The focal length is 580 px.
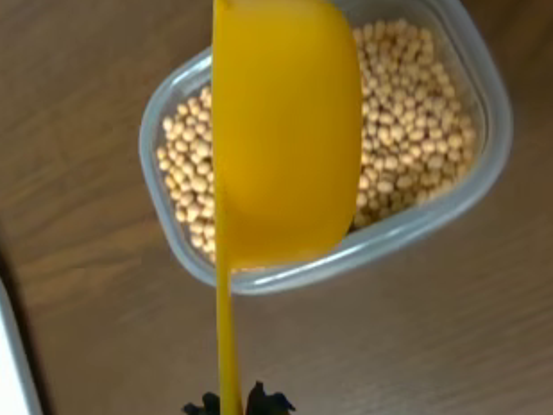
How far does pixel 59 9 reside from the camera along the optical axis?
39.8cm

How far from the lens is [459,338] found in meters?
0.303

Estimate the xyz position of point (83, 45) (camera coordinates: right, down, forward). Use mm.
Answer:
(-131, -109, 389)

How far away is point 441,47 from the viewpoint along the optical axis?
0.272m

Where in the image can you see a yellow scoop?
(280, 122)

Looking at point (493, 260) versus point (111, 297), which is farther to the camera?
point (111, 297)

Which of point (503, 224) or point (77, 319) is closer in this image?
point (503, 224)

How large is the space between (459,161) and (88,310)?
0.239 metres

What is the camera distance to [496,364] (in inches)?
11.66

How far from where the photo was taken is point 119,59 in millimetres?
379

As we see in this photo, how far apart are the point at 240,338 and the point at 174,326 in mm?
43

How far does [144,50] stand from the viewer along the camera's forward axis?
0.375 m

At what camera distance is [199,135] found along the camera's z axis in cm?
28.3

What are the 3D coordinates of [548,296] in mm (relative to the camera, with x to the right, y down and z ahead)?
(132, 44, 294)

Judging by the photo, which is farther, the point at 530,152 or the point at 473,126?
the point at 530,152

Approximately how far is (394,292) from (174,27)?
21.1 cm

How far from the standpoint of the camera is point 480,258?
0.305m

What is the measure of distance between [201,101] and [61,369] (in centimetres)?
20.4
